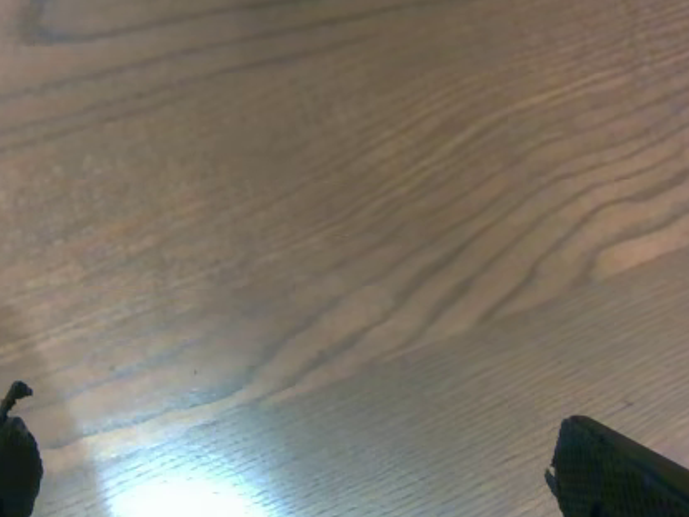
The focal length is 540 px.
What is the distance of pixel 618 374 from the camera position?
364 mm

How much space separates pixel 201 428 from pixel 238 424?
0.073 feet

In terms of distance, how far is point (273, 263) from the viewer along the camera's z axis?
0.327 meters

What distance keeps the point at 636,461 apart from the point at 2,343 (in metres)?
0.330

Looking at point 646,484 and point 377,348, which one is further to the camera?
point 377,348

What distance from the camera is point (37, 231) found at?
30.3 cm

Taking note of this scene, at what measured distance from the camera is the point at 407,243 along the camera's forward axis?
0.341 metres

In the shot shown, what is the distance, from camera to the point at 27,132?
302 millimetres

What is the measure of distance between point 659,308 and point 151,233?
1.075ft

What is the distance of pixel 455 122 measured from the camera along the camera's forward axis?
347mm

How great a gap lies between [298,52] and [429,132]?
0.095 m

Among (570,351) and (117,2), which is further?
(570,351)

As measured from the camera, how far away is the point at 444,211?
34.5cm

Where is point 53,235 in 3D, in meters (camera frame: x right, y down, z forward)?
(-0.173, -0.014, 0.305)

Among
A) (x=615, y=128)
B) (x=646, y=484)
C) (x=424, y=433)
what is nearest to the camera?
(x=646, y=484)

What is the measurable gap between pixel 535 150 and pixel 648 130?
0.255 feet

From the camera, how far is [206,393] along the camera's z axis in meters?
0.320

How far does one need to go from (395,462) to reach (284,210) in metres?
0.172

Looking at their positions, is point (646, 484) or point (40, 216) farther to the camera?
point (40, 216)

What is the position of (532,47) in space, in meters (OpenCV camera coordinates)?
(0.118, -0.134, 0.355)

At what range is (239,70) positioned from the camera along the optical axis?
1.062 ft

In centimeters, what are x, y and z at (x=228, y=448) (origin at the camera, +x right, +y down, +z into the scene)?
(-7.1, 11.6, 32.2)

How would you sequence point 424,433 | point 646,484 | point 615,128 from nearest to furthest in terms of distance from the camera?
point 646,484 → point 424,433 → point 615,128
